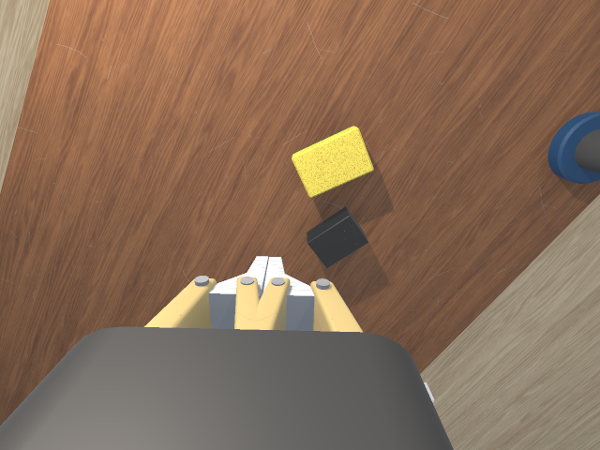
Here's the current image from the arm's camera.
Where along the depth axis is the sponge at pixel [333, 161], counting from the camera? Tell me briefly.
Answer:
Somewhere near 39.1 cm.
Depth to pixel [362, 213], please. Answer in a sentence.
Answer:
That's 45.2 cm.
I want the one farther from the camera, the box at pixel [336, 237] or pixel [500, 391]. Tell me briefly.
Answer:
pixel [500, 391]
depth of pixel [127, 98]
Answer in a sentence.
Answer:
That's 39.9 cm.
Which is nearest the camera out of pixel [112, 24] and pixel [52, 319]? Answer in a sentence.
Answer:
Pixel [112, 24] is nearer.
